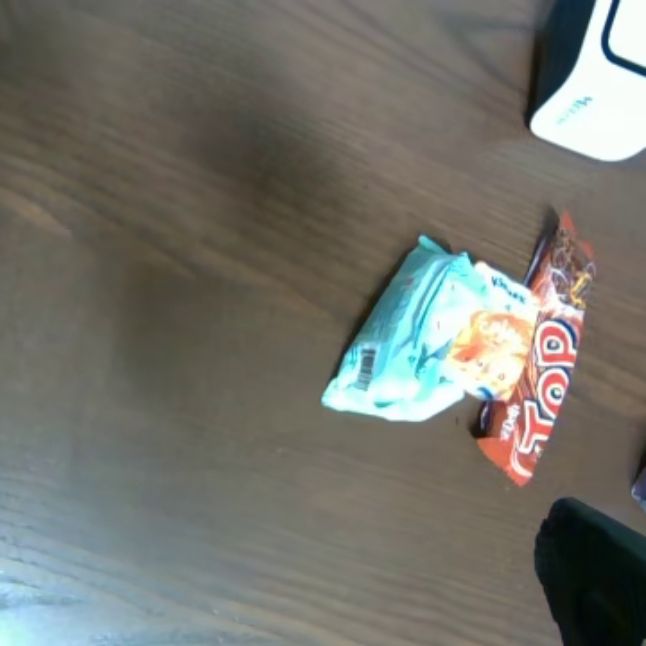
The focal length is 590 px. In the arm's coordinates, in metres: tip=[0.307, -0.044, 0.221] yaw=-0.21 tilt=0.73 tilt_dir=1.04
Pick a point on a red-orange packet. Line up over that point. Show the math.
Red-orange packet: at (517, 420)
Going straight down, the gripper lands at: (139, 480)
Offset right in the picture ~ 0.221 m
Offset up in the picture ~ 0.035 m
Picture right, in the arm's axes = (cos(yaw), sin(yaw)) = (cos(-0.21), sin(-0.21)) = (0.978, -0.208)
Picture up, in the arm's axes = (-sin(yaw), cos(yaw)) = (0.208, 0.978)
Move = offset right * picture right + offset up * picture up = 0.221 * (0.978, -0.208) + 0.035 * (0.208, 0.978) = (0.223, -0.012) m
Target = tip + move = (0.307, -0.044) + (0.223, -0.012) = (0.530, -0.056) m
Distance to move = sqrt(0.223**2 + (-0.012)**2) = 0.223 m
Already lined up (within 0.02 m)? 0.223 >= 0.02, so no
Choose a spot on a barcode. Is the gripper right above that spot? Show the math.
Barcode: at (366, 350)
Going straight down, the gripper lands at: (139, 480)
Offset right in the picture ~ 0.121 m
Offset up in the picture ~ 0.073 m
Picture right, in the arm's axes = (cos(yaw), sin(yaw)) = (cos(-0.21), sin(-0.21)) = (0.978, -0.208)
Picture up, in the arm's axes = (-sin(yaw), cos(yaw)) = (0.208, 0.978)
Move = offset right * picture right + offset up * picture up = 0.121 * (0.978, -0.208) + 0.073 * (0.208, 0.978) = (0.134, 0.046) m
Target = tip + move = (0.307, -0.044) + (0.134, 0.046) = (0.441, 0.002) m
Distance to move = sqrt(0.134**2 + 0.046**2) = 0.142 m
Lined up (within 0.02 m)? 0.142 >= 0.02, so no
